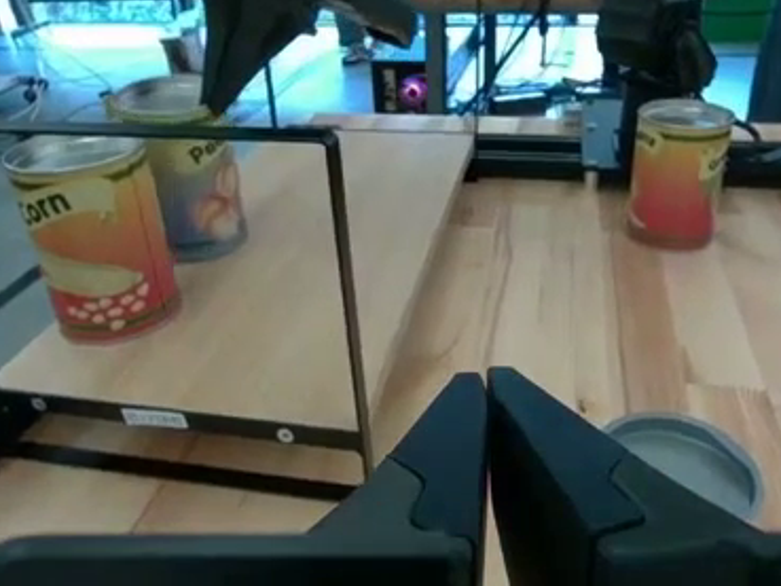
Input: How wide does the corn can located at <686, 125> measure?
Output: 6.1 cm.
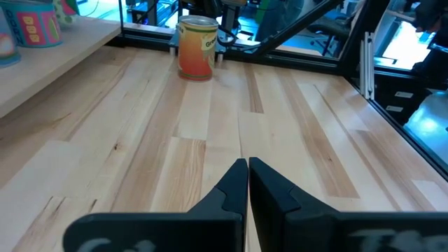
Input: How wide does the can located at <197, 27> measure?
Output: 6.0 cm.
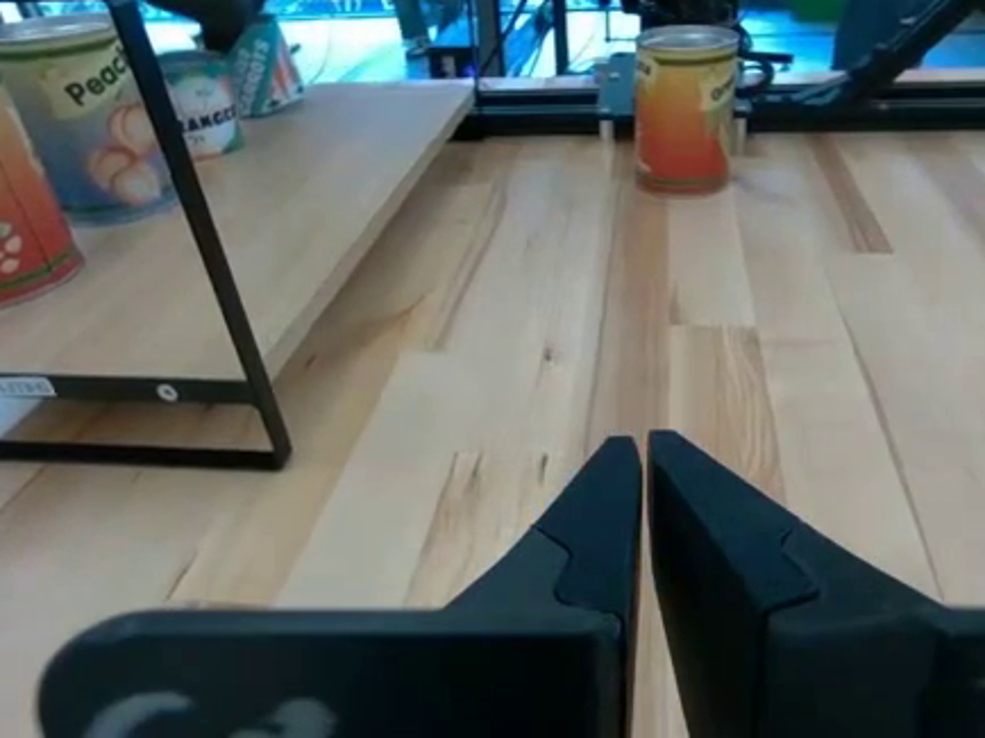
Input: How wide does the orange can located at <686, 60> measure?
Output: 6.3 cm.
